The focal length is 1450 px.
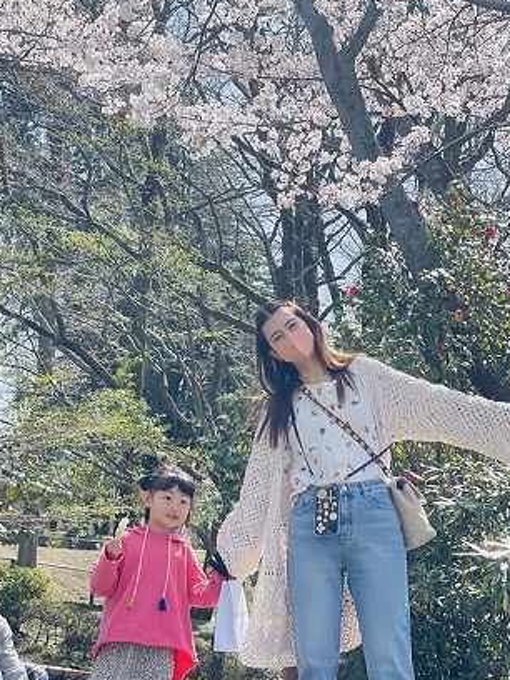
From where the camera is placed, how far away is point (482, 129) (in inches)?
381

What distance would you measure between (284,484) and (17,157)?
1088 centimetres

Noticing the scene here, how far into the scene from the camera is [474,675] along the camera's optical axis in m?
8.10

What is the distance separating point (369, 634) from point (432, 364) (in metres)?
4.10

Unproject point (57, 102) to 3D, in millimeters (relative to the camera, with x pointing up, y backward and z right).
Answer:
(2319, -14134, -1928)

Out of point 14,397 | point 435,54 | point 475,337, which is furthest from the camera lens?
point 14,397

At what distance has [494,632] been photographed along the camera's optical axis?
777 cm

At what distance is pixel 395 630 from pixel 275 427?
27.9 inches

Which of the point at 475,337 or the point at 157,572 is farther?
the point at 475,337

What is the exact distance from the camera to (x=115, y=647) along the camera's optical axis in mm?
4666

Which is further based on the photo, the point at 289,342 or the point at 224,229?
the point at 224,229

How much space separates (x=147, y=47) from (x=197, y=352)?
159 inches

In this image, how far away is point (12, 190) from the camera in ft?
47.2

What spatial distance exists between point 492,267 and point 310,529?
4.38 metres

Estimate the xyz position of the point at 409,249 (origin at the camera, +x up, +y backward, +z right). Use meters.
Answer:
(0.53, -8.53, 0.90)

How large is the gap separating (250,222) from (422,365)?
6997 mm

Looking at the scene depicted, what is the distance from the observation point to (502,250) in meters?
8.63

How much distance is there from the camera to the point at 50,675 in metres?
10.9

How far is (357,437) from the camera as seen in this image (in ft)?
13.9

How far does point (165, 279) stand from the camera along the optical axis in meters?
12.6

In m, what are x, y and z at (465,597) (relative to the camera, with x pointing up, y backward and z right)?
(-1.22, -6.91, 1.00)

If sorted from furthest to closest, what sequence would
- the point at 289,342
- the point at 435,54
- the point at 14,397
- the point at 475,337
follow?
the point at 14,397 → the point at 435,54 → the point at 475,337 → the point at 289,342

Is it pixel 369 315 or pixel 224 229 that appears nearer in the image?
pixel 369 315
